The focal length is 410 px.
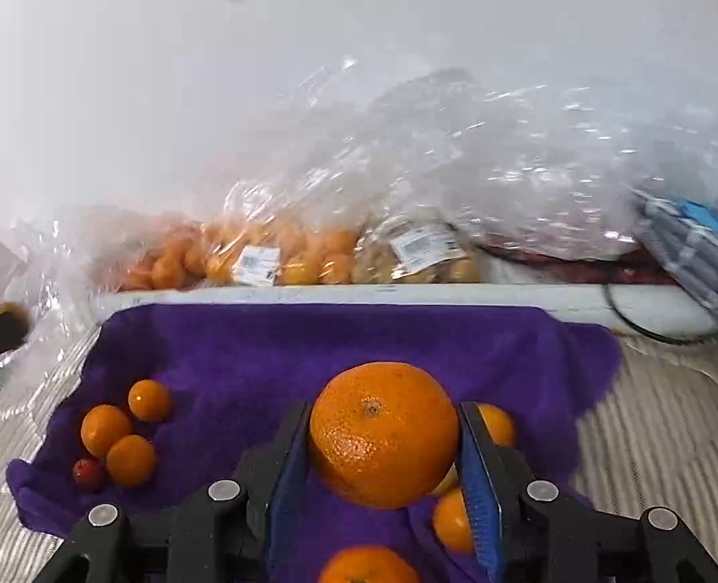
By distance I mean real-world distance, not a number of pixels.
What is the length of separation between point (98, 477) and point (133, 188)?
15.38 inches

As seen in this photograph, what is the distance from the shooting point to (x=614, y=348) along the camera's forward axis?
0.219 m

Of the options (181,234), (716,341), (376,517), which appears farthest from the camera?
(181,234)

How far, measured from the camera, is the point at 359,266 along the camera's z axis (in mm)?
352

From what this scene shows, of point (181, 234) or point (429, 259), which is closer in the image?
point (429, 259)

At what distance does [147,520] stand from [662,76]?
50.5cm

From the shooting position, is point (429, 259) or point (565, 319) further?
point (429, 259)

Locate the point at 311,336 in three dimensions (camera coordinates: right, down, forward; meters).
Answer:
(-0.034, 0.032, 0.298)

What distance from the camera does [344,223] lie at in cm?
38.8

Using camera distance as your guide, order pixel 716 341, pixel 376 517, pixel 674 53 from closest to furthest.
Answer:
pixel 376 517, pixel 716 341, pixel 674 53

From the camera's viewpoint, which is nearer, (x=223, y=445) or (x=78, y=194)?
(x=223, y=445)

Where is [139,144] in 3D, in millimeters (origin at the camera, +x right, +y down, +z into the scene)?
(-279, -186, 448)

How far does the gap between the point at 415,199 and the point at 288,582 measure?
30.5 centimetres

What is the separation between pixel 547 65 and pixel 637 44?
10.6 cm

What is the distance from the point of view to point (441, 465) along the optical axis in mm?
97

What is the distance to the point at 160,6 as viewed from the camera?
1.136ft

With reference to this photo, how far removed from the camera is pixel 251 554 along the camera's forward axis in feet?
0.207

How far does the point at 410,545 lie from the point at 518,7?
0.435 meters

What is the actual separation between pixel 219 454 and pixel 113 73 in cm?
46.2

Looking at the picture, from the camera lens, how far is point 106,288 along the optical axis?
1.193ft

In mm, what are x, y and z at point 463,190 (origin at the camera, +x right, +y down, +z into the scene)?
(88, -86, 336)

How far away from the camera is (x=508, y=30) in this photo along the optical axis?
32.1 cm
